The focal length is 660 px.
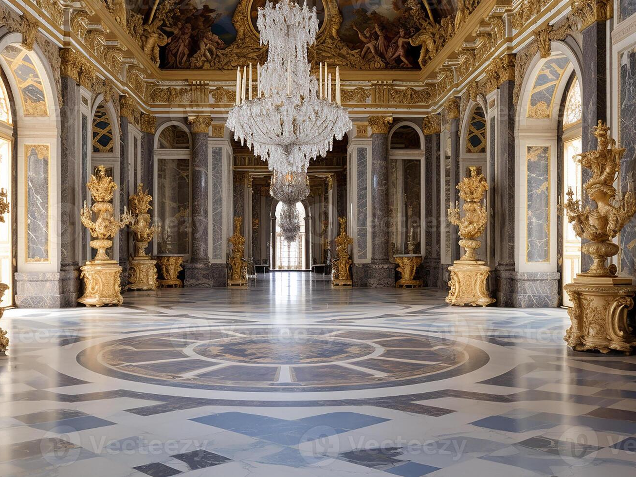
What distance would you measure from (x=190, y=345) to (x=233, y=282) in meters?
11.7

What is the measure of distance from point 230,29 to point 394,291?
8.94 m

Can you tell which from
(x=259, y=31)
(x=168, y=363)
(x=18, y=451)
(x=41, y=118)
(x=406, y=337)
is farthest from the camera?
(x=259, y=31)

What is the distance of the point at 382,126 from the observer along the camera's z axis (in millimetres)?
19266

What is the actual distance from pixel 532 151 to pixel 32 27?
9.47m

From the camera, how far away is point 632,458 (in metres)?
3.70

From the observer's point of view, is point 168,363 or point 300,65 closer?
point 168,363

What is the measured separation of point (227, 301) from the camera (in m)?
14.2

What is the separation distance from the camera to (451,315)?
451 inches

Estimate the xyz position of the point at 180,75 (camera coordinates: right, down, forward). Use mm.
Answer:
(-3969, -4706, 18790)

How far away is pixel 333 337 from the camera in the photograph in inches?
334

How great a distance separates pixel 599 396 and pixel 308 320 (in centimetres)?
576

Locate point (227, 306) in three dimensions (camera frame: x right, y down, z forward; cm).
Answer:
(-179, 134, 1280)

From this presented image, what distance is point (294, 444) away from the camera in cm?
387

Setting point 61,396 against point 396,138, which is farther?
point 396,138

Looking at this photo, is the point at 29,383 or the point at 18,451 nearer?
the point at 18,451

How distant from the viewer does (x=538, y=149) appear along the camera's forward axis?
42.9 feet

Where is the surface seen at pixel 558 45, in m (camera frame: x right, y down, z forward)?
(3.95, -3.17, 10.94)

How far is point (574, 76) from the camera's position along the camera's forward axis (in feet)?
40.3

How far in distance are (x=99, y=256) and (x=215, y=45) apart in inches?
332

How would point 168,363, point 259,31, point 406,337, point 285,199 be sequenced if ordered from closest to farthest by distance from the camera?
point 168,363, point 406,337, point 259,31, point 285,199

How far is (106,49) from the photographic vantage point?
14829mm

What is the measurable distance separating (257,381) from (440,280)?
13.3 meters
